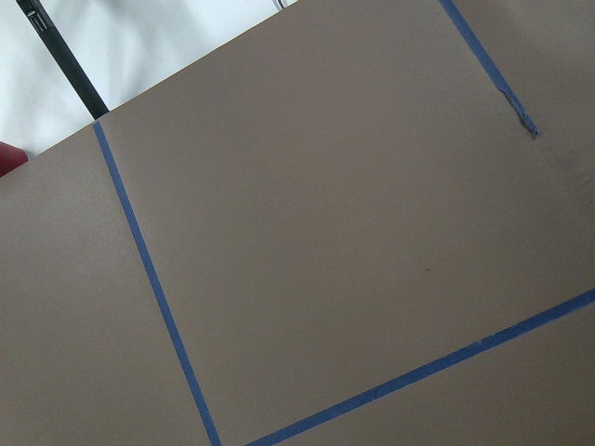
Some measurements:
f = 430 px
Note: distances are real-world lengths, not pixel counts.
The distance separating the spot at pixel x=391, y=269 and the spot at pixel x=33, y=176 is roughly 437 mm.
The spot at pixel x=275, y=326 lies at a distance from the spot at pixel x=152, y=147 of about 245 mm.
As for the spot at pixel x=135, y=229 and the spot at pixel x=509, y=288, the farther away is the spot at pixel x=135, y=229.
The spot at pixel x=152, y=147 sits 492 mm from the camera.
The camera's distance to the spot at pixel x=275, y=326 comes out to 431 mm.
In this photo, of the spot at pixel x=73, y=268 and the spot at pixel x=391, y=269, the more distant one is the spot at pixel x=73, y=268.
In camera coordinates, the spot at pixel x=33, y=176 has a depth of 524 mm.
